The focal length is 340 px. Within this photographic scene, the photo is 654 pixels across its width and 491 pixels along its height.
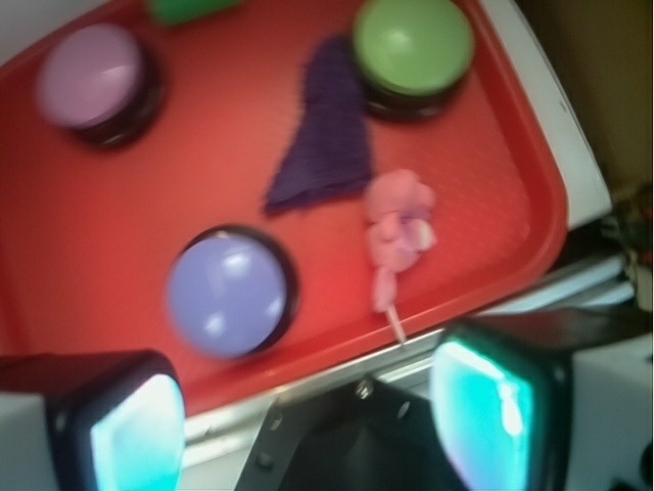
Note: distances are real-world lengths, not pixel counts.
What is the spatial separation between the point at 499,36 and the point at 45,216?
363 millimetres

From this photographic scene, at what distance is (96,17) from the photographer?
0.242 meters

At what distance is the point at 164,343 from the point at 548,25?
36.0 cm

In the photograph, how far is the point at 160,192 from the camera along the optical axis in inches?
9.35

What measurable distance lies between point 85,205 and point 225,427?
0.618 ft

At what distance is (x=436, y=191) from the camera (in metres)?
0.229

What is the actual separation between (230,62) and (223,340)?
0.194 metres

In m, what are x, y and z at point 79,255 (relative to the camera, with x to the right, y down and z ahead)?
(-0.169, 0.004, 0.238)

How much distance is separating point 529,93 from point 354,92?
13.0 cm

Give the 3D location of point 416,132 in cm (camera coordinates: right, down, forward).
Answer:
(7.3, -8.2, 23.1)

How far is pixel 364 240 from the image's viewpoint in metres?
0.228

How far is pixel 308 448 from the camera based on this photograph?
205mm

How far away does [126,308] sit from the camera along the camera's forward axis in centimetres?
23.5

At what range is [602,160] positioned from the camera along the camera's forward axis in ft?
0.729

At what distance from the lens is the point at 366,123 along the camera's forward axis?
0.216 m

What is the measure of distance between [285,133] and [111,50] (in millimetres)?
130

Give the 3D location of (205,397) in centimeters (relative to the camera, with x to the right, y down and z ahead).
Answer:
(-7.0, 9.8, 22.1)

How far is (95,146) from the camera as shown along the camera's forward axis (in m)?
0.238
